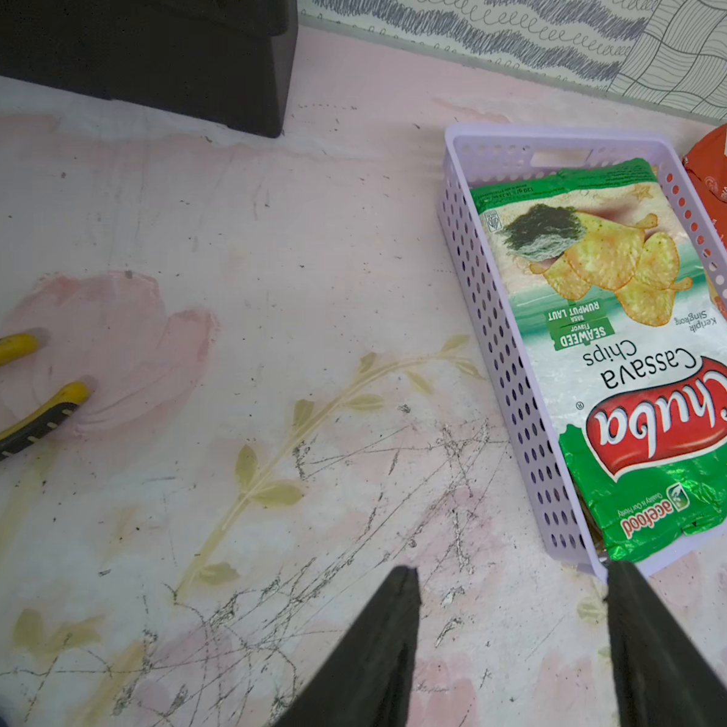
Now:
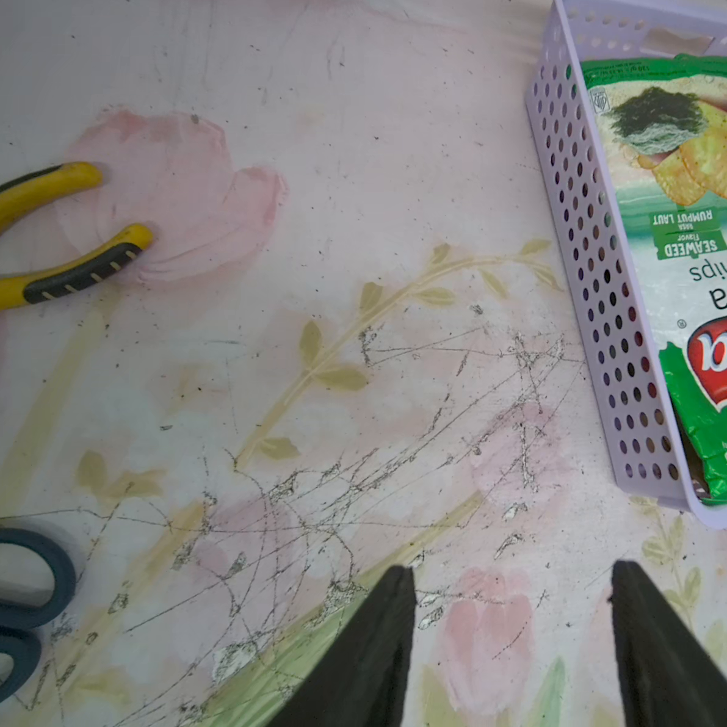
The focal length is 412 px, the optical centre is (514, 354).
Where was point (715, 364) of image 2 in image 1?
[612, 438]
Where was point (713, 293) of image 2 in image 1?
[604, 375]
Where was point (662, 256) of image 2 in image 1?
[559, 347]
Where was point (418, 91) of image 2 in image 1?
[339, 219]
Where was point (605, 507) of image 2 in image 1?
[539, 577]
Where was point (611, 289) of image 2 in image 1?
[518, 380]
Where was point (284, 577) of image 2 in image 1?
[227, 703]
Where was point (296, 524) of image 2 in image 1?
[238, 646]
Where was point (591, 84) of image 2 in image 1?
[483, 209]
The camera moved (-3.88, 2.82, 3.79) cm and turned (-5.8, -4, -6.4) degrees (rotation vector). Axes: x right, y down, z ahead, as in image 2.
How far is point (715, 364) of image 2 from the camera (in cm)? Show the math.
Match in image 1: (612, 438)
Lens distortion: small
Without the rotation = (612, 438) rotated by (5.8, 4, 6.4) degrees = (633, 408)
Parallax in x = 633 - 715 = -82 px
Pixels from centre = 633 - 514 = 119 px
Depth = (focal length * move right - pixels from centre * move ahead) / parallax = (412 * (-3.88) - 119 * 3.79) / (-82) = (-1598.56 - 451.01) / (-82) = -2049.57 / (-82) = 25.0 cm
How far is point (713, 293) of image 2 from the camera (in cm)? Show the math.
Match in image 1: (604, 375)
Lens distortion: small
Without the rotation = (604, 375) rotated by (5.8, 4, 6.4) degrees = (634, 345)
Parallax in x = 634 - 713 = -79 px
Pixels from centre = 634 - 514 = 120 px
Depth = (focal length * move right - pixels from centre * move ahead) / parallax = (412 * (-3.88) - 120 * 3.79) / (-79) = (-1598.56 - 454.8) / (-79) = -2053.36 / (-79) = 26.0 cm
